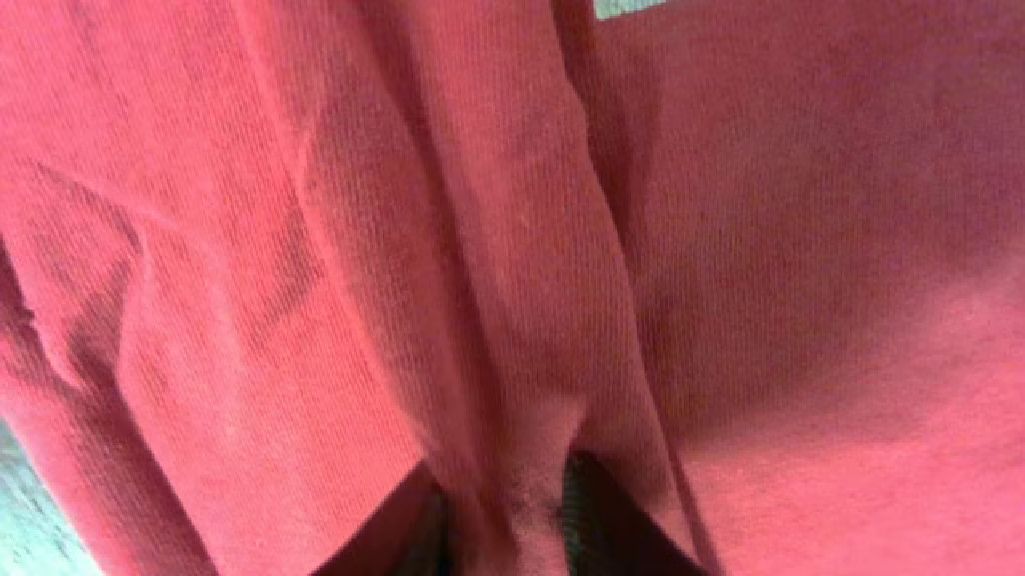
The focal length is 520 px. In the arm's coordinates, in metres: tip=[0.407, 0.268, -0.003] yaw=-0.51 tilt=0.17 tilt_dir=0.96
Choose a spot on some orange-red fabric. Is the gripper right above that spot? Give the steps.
Orange-red fabric: pixel (482, 237)
Where the gripper would land: (506, 476)
Error right in the image ~ -0.003 m
Error up in the image ~ 0.045 m
Image right, in the arm's axes = (cos(yaw), sin(yaw)) = (cos(-0.51), sin(-0.51)) = (0.873, -0.488)
Image up, in the arm's axes = (-sin(yaw), cos(yaw)) = (0.488, 0.873)
Move = error right * image right + error up * image up = -0.003 * (0.873, -0.488) + 0.045 * (0.488, 0.873) = (0.019, 0.041) m
Target = tip + move = (0.407, 0.268) + (0.019, 0.041) = (0.426, 0.309) m
Distance to move = sqrt(0.019**2 + 0.041**2) = 0.045 m
Lined up (within 0.02 m)? 0.045 >= 0.02, so no
